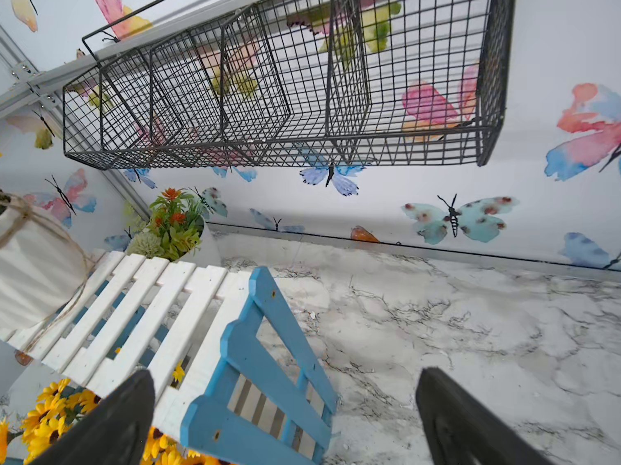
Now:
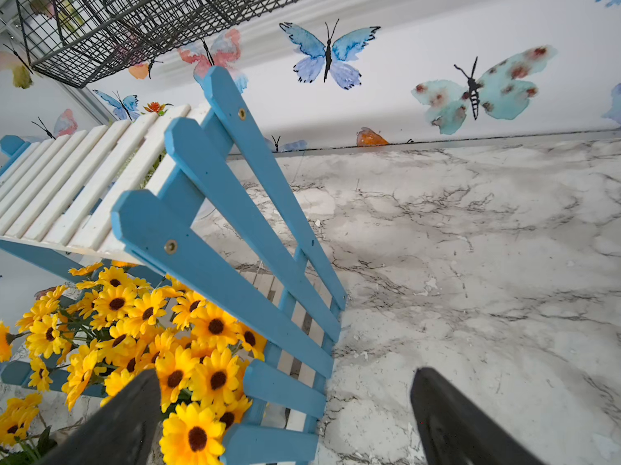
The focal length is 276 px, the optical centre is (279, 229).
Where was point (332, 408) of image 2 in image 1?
out of view
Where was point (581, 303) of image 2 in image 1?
[546, 437]
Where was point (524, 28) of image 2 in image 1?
[493, 182]
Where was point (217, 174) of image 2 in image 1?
[252, 357]
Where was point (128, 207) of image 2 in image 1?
[194, 420]
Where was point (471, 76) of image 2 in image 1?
[451, 206]
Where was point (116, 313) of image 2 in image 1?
hidden
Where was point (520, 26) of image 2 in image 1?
[490, 180]
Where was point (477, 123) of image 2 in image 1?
[456, 239]
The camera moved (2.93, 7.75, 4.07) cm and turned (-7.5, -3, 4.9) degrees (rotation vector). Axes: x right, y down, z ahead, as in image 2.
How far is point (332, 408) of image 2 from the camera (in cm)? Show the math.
Match in image 1: out of view, so can't triangulate
Estimated depth ~ 29.9 cm
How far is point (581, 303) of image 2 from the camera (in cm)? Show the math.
Match in image 1: (546, 437)
Lens distortion: small, but non-square pixels can throw off triangulation
Estimated depth ~ 26.3 cm
